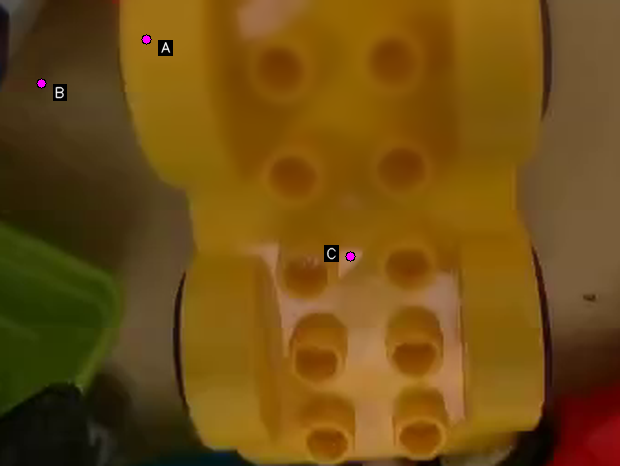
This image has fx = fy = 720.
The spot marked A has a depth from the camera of 9.1cm.
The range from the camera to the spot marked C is 11.0cm.
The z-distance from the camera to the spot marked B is 13.2cm.
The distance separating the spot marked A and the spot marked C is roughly 4.3cm.
